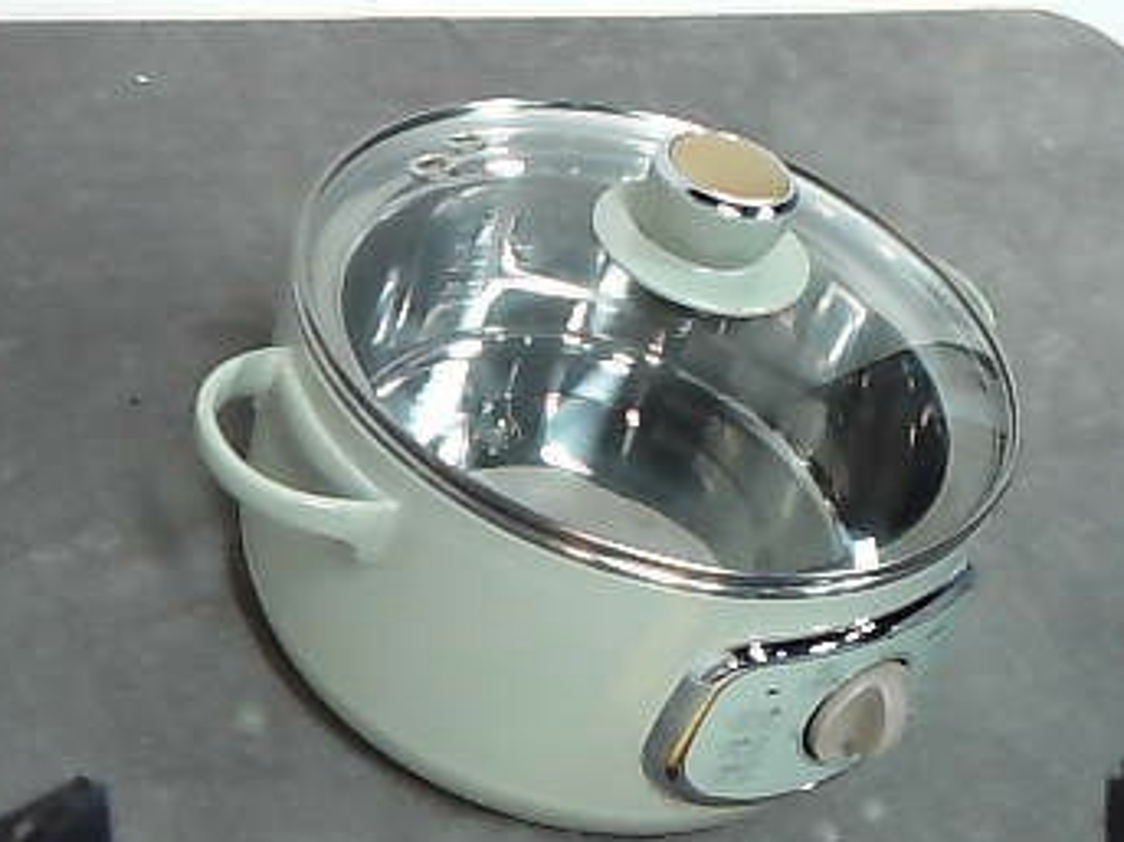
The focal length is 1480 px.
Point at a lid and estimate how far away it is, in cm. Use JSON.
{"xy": [807, 417], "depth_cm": 56.6}
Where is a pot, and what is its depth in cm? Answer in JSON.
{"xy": [620, 470], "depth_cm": 58.7}
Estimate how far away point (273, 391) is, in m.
0.44
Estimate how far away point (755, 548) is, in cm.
55.8
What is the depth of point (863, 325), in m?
0.55
